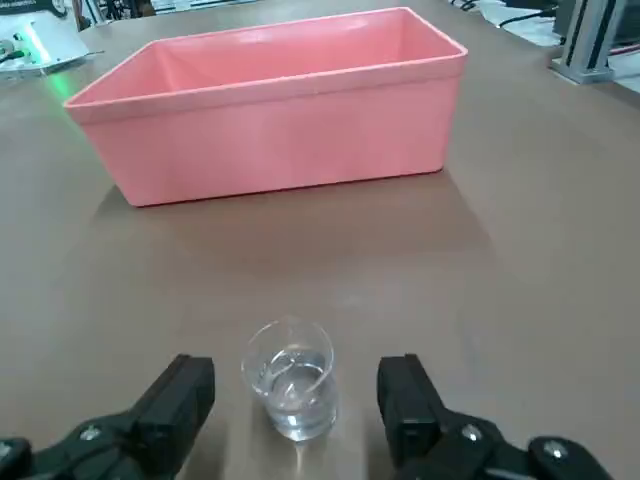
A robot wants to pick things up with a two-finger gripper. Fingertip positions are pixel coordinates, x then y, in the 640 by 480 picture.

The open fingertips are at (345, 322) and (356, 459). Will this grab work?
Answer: No

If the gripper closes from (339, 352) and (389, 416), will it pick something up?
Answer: No

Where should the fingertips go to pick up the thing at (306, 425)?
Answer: [[243, 398], [357, 371]]

